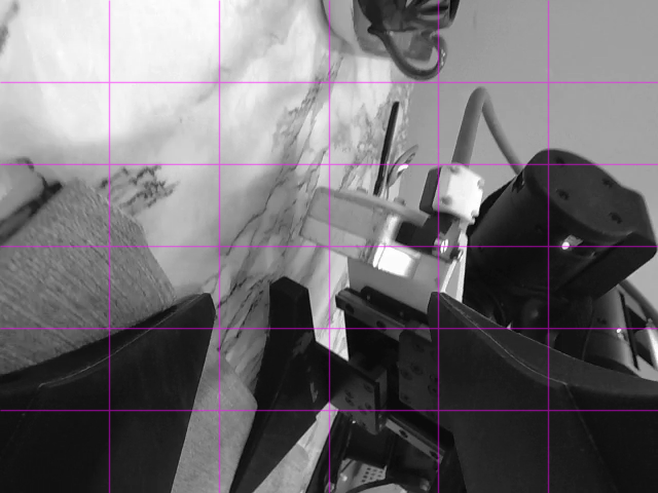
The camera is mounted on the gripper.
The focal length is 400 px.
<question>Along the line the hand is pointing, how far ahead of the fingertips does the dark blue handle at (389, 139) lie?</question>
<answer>Approximately 31 cm.</answer>
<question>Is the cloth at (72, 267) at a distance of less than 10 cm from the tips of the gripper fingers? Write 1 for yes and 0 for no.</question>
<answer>1</answer>
